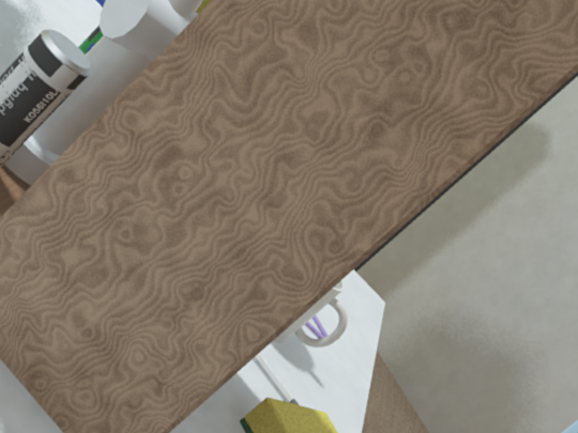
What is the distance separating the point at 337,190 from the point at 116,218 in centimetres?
15.3

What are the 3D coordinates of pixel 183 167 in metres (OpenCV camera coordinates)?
(-0.069, -0.032, 0.709)

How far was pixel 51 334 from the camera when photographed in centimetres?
74.7

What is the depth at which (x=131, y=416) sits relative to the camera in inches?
29.16

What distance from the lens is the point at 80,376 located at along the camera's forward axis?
29.36 inches

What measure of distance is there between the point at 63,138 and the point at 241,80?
0.34m

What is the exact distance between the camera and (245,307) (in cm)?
71.2

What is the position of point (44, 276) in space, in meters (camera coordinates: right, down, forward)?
(-0.169, 0.041, 0.743)

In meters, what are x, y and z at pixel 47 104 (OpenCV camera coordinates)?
(-0.203, -0.095, 0.905)

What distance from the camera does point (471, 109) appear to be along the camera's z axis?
26.07 inches

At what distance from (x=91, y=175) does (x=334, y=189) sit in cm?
16.6

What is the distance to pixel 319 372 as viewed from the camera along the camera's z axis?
1231 millimetres

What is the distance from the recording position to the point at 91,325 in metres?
0.74

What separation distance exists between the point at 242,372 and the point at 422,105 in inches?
18.65

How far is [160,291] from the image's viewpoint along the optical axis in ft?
2.38

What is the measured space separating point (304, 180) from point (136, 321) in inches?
6.00

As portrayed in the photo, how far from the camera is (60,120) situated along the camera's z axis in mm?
977
